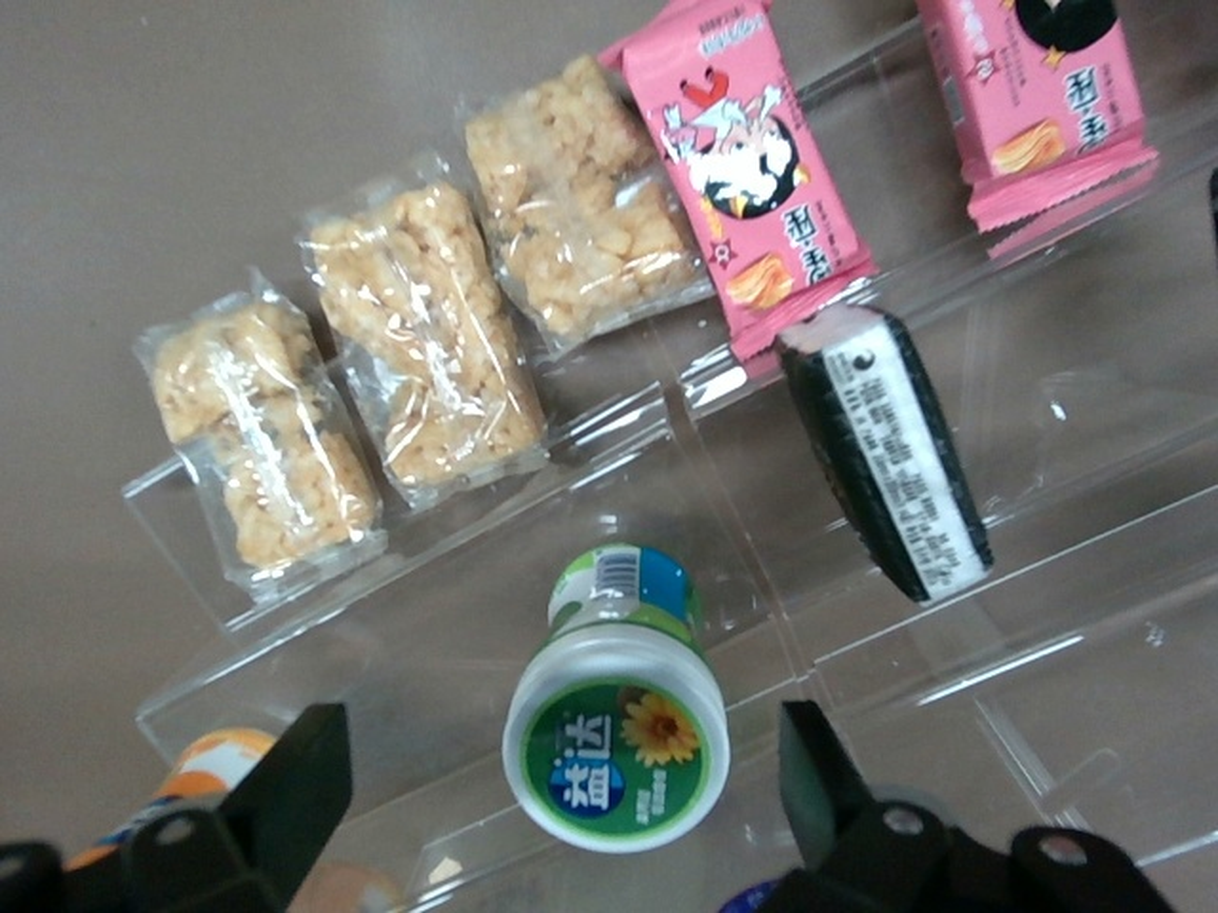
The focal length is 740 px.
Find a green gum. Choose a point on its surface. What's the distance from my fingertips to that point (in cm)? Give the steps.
Where the fingertips would meet: at (571, 709), depth ~ 15.5 cm
Green gum: at (617, 729), depth ~ 17.4 cm
Forward = object depth - fingertip depth = 17.4 - 15.5 = 1.9 cm
Right of the fingertips ~ 1.0 cm
Down from the fingertips ~ 1.1 cm
Distance = sqrt(forward**2 + right**2 + down**2) = sqrt(1.9**2 + 1.0**2 + 1.1**2) = 2.4 cm
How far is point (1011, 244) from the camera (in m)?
0.250
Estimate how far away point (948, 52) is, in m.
0.240
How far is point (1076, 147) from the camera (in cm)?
23.7
